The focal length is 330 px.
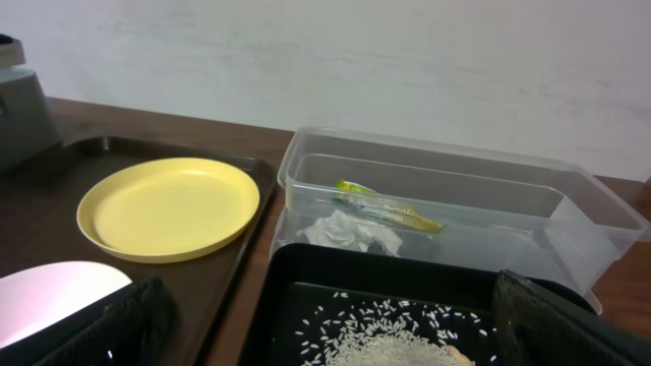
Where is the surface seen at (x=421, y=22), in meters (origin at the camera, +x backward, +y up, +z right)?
(-0.489, 0.237, 0.147)

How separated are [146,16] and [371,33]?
369 mm

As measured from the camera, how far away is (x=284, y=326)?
0.867 feet

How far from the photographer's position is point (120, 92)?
2.015 ft

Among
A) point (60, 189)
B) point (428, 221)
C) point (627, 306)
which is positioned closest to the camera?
point (428, 221)

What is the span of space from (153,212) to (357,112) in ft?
1.172

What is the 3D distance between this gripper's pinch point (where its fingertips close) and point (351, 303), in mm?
209

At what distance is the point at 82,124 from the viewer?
0.549m

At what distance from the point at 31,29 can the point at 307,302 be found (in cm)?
69.0

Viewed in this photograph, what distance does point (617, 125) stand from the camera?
521 mm

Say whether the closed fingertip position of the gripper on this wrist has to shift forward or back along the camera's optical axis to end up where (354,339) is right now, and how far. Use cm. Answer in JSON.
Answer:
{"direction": "forward", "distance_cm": 16.6}

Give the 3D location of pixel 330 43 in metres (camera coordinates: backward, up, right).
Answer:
(-0.521, 0.219, 0.012)

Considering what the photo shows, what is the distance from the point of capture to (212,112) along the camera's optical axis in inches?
23.94

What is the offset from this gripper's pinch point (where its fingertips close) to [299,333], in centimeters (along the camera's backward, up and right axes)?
(-16.5, -8.5, -1.8)

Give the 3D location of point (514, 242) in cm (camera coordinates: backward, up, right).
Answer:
(-28.3, -5.2, 16.5)

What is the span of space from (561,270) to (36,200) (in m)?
0.539

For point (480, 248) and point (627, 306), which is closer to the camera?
point (480, 248)

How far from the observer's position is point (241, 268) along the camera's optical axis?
0.314 meters

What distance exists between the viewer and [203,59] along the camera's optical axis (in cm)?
56.1

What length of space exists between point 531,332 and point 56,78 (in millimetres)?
808

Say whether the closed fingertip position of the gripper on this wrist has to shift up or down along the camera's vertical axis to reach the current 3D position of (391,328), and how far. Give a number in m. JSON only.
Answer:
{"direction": "down", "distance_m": 0.086}

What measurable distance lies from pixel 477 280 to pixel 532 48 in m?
0.392

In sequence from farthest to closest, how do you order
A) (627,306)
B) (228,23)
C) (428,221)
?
1. (228,23)
2. (627,306)
3. (428,221)

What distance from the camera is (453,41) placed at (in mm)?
495

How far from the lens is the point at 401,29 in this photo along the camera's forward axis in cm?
49.8

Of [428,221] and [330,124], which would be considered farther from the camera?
[330,124]

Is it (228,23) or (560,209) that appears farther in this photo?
(228,23)
